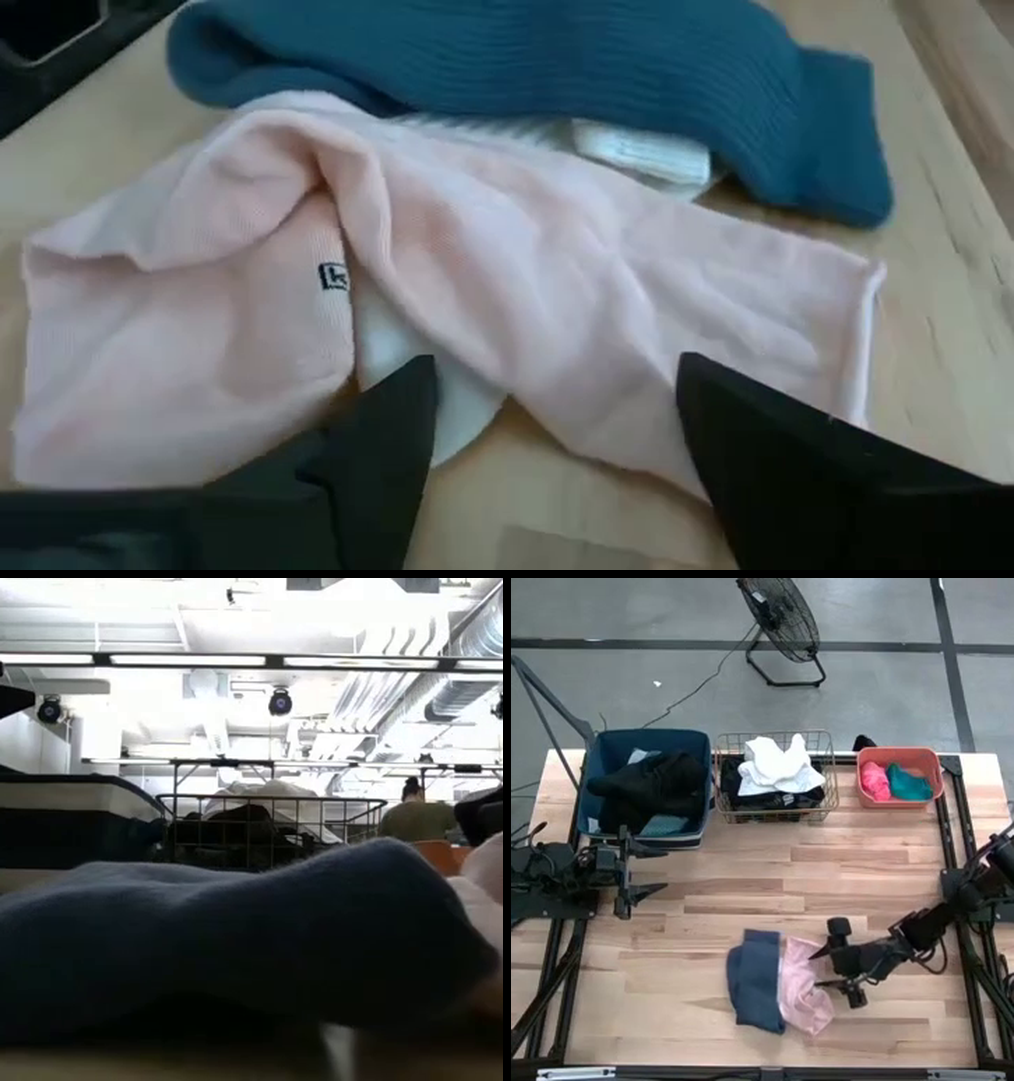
Robot, how far are your fingertips from the pink cloth near 635,414? Reply in plain English.
Answer: The pink cloth near 635,414 lies roughly 17 millimeters from the fingertips.
What's the forward offset of the blue cloth near 523,63 from the fingertips along the tool axis? Reply in plain English.
Answer: Looking down the gripper's axis, the fingertips are behind the blue cloth near 523,63 by 70 millimeters.
In this camera frame, is the blue cloth near 523,63 above or below where the gripper is pointing, i.e. should it move up or down? Reply in plain English.
Answer: Per the wrist feed, pointing the jaws at the blue cloth near 523,63 needs a move up.
